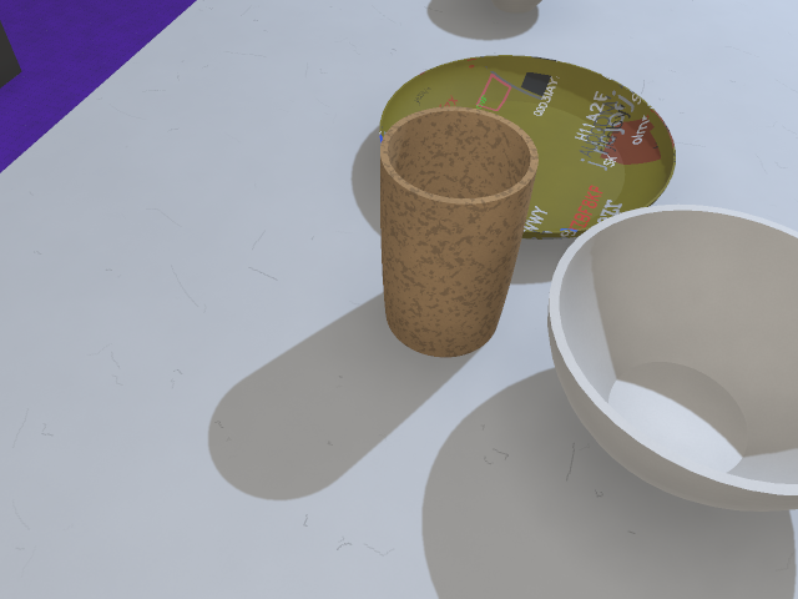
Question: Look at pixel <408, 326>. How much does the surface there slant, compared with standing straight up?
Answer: approx. 3 deg

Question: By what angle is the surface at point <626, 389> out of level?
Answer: approx. 0 deg

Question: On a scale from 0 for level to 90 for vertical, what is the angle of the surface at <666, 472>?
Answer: approx. 79 deg

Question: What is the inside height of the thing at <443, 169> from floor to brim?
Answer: approx. 8.9 centimetres

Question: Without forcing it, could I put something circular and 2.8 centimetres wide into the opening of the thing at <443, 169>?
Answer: yes

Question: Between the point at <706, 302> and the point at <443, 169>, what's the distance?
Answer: approx. 12.9 centimetres

